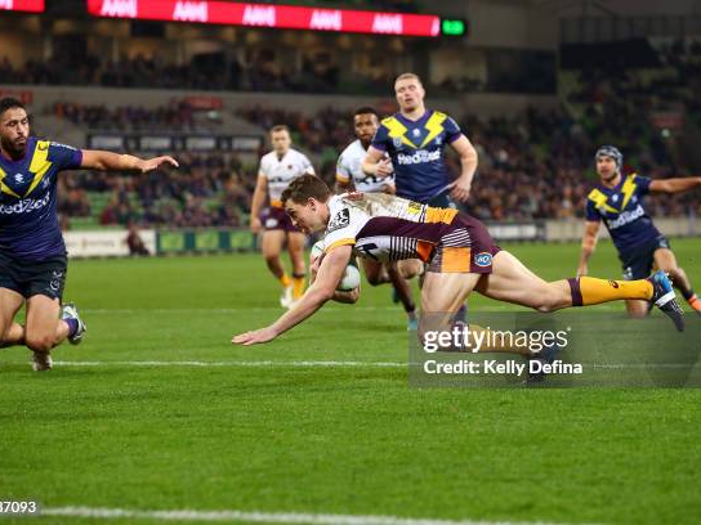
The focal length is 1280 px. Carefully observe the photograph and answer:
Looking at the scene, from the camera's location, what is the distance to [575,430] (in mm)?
7392

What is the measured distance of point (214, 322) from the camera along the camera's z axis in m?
16.7

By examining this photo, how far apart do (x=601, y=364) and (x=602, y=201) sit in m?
5.39

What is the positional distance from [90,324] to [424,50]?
170ft

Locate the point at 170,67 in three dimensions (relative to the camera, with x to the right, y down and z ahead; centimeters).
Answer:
(-819, -889, 5820)

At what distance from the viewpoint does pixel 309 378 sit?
1018 centimetres

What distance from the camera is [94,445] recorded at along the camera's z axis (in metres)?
7.23

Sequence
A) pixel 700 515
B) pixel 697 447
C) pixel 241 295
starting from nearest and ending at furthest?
pixel 700 515
pixel 697 447
pixel 241 295

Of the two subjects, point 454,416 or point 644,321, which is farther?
point 644,321

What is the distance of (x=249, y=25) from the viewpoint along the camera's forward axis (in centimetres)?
5099

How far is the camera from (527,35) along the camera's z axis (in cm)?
6922

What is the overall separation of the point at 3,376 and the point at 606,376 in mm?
5037

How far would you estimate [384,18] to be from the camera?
55.7 m

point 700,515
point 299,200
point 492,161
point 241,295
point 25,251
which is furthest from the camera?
point 492,161

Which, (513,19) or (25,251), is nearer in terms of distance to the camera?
(25,251)

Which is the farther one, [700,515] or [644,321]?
[644,321]

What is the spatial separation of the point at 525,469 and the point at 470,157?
22.6 ft

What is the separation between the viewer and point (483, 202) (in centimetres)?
5312

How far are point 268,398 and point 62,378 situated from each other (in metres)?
2.32

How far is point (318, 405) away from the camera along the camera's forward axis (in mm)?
8615

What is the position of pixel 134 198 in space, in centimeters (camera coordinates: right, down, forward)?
(-803, -237, 4752)

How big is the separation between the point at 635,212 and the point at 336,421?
332 inches

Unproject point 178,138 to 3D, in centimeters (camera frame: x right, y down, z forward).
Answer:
(-704, -509, 5231)
